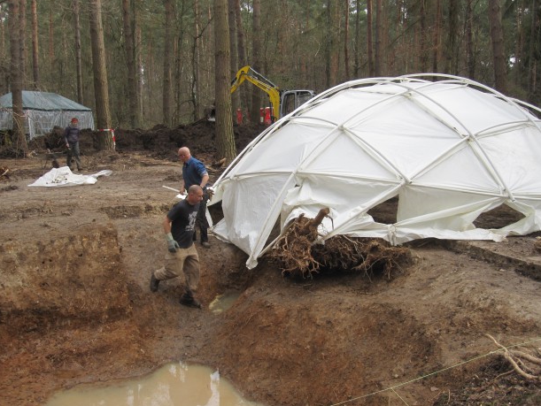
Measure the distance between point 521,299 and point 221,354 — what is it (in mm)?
3822

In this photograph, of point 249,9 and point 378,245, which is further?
point 249,9

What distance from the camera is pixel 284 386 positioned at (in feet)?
18.1

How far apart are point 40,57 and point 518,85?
33991 mm

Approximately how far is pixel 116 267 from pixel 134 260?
0.51m

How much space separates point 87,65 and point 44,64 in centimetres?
600

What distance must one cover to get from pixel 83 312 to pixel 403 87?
6817 millimetres

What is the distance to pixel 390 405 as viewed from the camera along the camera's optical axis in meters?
4.15

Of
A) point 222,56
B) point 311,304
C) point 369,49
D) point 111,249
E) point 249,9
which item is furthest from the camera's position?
point 249,9

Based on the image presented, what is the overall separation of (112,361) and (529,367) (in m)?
5.10

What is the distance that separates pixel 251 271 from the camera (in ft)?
26.6

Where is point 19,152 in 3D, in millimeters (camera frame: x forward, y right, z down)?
(17444, -9353, -1877)

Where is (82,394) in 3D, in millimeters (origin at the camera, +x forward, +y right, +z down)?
(5785, -2305, 2360)

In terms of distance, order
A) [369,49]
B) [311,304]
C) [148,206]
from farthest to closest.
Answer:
[369,49]
[148,206]
[311,304]

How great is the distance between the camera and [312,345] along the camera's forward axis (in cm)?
571

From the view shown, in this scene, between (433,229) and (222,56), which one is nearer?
(433,229)

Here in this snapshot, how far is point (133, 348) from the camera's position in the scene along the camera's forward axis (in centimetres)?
664

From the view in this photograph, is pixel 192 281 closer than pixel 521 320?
No

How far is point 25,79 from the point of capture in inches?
370

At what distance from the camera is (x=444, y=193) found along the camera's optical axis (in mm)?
7163

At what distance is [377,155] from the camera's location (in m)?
7.53

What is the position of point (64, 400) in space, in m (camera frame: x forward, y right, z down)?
(5.64, -2.47, 2.37)

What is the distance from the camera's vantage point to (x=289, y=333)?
6033 mm
